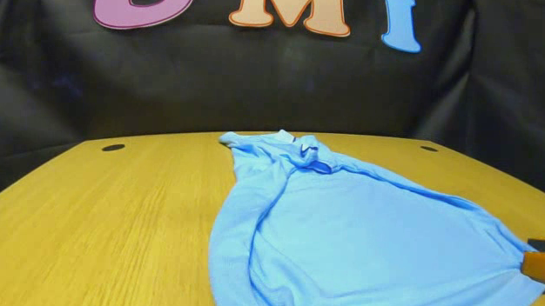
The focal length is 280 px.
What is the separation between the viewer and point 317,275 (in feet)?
0.588

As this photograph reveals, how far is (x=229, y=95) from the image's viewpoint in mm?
708

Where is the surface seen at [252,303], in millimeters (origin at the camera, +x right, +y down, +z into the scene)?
(-12, 100, 141)

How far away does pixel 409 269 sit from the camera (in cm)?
18.4

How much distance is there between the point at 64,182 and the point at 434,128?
1.011 meters

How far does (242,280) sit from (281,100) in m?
0.636

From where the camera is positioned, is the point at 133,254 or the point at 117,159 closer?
the point at 133,254

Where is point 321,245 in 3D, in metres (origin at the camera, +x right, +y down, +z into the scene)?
(0.042, 0.088, 0.220)

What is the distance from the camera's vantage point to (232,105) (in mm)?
717

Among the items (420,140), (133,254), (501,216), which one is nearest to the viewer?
(133,254)

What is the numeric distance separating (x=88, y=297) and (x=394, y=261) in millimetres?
240

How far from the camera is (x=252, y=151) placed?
1.579 ft

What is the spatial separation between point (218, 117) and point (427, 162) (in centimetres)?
52.1

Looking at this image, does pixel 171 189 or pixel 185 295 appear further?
pixel 171 189

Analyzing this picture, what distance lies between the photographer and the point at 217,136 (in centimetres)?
66.5

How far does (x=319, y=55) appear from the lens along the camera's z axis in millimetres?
735

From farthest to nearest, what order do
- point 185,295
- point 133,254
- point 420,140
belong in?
point 420,140 > point 133,254 > point 185,295

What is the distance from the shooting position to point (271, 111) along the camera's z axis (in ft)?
2.442

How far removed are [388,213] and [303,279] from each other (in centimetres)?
16.2

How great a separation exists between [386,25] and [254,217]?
0.831 meters

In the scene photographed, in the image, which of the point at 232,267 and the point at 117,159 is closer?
the point at 232,267

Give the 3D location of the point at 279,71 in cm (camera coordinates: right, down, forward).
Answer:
(1.9, -25.1, 72.3)

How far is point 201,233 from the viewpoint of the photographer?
0.233m
